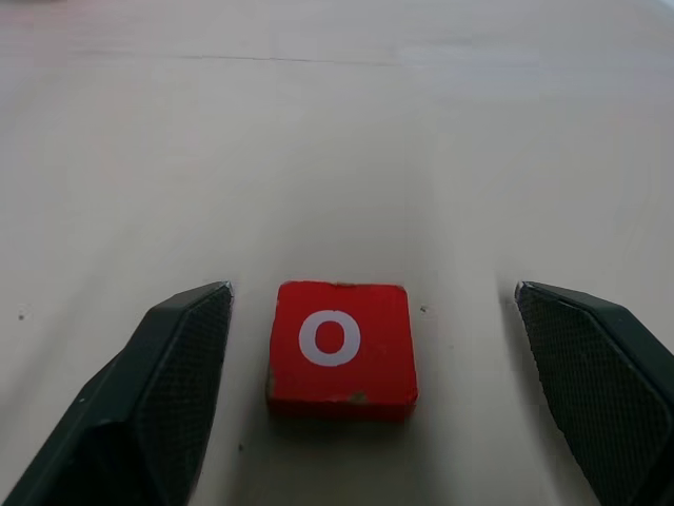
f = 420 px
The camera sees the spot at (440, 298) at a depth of 108mm.
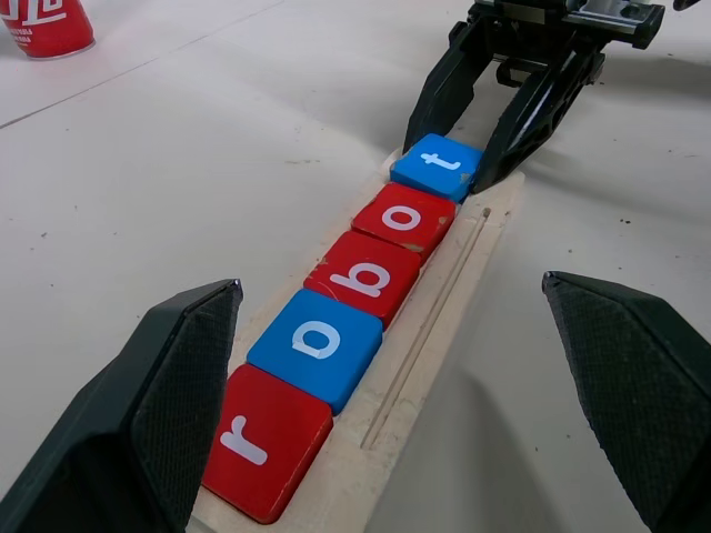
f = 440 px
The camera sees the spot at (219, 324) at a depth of 88mm.
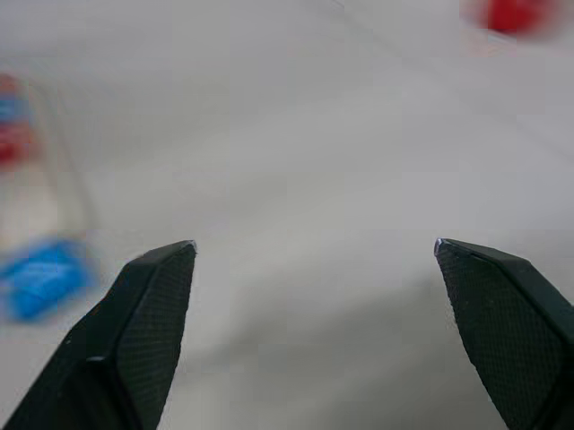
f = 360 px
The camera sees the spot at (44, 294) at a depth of 138mm.
